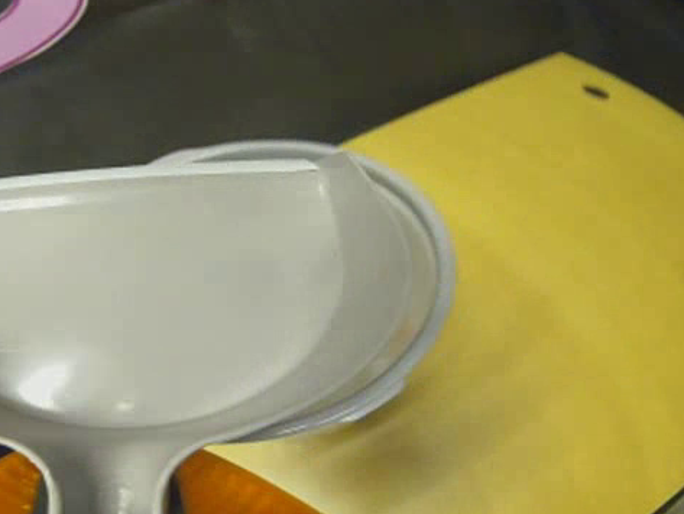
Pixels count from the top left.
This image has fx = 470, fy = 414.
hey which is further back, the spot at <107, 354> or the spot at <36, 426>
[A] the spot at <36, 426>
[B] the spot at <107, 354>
B
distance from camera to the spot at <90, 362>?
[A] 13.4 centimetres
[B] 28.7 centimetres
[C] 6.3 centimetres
A
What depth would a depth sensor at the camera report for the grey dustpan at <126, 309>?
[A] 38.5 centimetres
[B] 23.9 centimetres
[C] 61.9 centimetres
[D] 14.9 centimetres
D
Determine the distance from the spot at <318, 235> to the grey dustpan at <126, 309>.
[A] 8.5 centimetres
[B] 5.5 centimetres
A
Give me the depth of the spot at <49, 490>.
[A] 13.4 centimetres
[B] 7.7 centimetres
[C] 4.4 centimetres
B
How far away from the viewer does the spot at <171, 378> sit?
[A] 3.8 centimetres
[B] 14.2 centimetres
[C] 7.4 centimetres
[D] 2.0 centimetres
B
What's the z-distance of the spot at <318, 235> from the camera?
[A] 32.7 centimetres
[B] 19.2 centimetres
B
